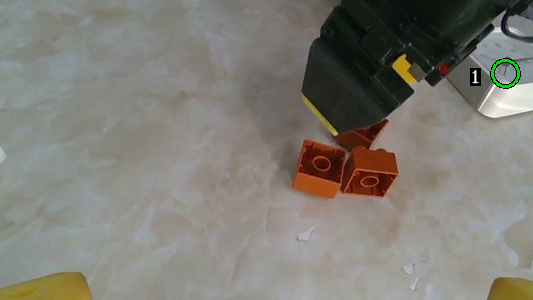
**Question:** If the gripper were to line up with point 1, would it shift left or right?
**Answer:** I'd say right.

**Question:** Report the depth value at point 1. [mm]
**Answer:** 361 millimetres from the camera.

